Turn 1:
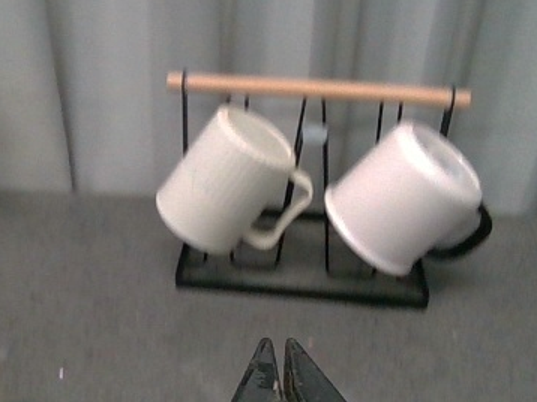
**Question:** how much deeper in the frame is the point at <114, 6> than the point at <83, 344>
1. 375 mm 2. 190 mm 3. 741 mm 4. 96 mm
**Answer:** 4

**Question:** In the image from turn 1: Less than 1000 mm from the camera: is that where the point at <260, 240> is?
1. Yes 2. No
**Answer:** 1

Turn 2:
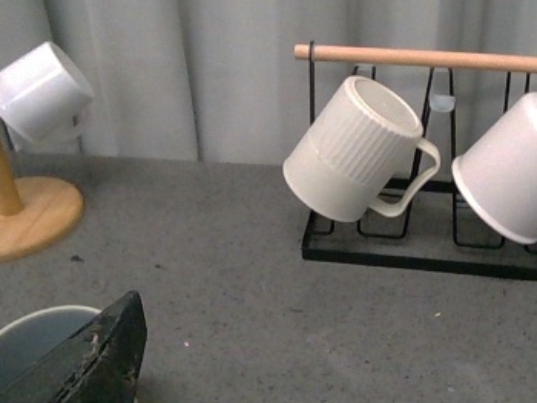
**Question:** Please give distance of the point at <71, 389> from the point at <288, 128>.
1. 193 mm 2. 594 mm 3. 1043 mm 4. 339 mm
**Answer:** 2

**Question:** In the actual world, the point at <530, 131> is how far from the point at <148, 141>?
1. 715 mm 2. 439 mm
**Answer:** 2

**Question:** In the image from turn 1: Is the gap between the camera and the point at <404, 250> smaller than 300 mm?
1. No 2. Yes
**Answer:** 1

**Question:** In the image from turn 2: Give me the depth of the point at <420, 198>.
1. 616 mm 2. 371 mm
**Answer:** 1

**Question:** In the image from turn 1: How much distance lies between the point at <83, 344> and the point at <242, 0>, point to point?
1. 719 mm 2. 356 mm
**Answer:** 2

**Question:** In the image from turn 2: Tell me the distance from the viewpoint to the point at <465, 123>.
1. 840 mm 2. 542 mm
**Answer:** 2

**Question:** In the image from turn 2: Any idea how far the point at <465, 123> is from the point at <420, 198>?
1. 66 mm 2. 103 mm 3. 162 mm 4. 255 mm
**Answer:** 2

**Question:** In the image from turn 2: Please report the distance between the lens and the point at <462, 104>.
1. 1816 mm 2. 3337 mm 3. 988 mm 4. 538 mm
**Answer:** 4

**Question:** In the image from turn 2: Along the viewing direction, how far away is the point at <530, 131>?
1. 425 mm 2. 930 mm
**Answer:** 1

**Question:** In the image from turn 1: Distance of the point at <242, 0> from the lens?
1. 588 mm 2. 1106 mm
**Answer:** 1

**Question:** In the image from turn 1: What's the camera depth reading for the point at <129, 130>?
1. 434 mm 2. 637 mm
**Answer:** 2

